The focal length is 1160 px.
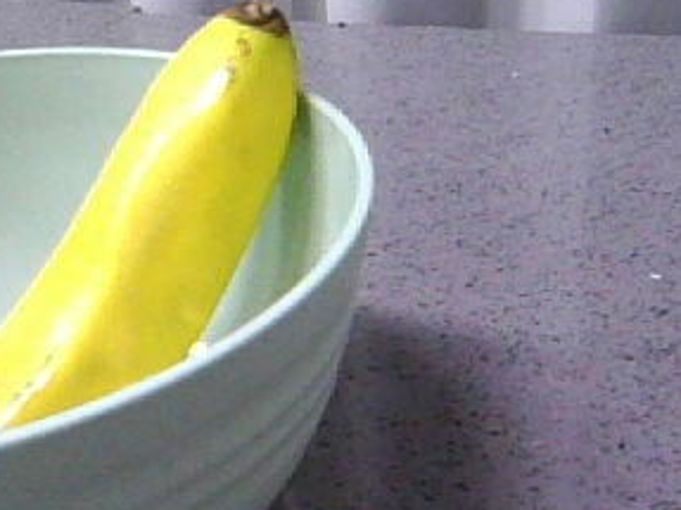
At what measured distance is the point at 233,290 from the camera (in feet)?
0.987

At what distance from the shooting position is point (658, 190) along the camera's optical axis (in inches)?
17.91

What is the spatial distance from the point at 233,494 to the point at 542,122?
1.100 ft

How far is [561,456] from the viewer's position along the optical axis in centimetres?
31.6

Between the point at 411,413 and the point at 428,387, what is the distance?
0.044 ft

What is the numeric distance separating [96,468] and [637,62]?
45.3 cm

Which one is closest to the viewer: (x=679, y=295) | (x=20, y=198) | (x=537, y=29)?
(x=20, y=198)

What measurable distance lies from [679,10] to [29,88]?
398 millimetres

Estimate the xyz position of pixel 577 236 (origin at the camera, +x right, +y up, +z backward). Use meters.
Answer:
(0.086, 0.007, -0.425)

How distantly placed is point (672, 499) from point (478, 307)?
10.5 cm

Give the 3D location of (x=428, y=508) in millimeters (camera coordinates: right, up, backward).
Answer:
(23, -66, -300)

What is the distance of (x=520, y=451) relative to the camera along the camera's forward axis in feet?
1.047

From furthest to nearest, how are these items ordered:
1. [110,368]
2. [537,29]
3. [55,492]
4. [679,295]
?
1. [537,29]
2. [679,295]
3. [110,368]
4. [55,492]

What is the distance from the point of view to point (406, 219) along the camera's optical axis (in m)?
0.444

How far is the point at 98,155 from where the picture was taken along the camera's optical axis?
0.343m

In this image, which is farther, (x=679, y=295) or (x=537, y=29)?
(x=537, y=29)

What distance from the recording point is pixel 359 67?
594mm

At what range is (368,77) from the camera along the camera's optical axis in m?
0.583

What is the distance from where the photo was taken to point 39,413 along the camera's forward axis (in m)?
0.263

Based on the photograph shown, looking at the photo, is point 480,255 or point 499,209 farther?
point 499,209

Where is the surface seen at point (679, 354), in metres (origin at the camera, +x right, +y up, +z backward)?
(0.103, -0.030, -0.357)

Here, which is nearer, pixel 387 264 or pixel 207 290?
pixel 207 290

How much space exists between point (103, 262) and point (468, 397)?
12.2 cm
